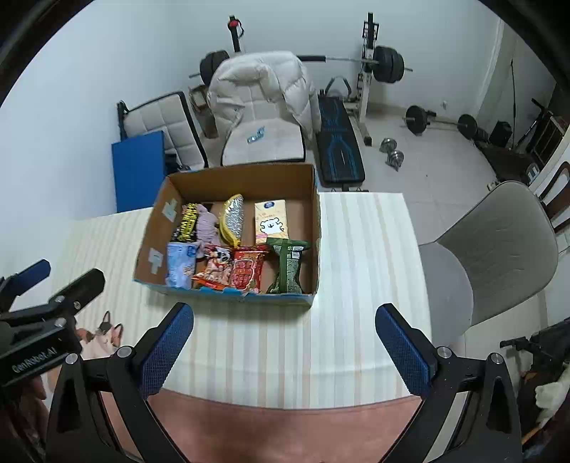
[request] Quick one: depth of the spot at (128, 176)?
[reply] Around 811 mm.
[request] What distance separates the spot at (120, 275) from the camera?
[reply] 455 mm from the camera.
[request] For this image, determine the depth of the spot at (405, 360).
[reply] I'd estimate 75 mm.
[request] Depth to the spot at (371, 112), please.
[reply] The depth is 1761 mm.
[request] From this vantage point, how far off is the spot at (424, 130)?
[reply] Somewhere near 1635 mm.
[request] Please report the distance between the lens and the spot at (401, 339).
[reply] Its depth is about 81 mm.
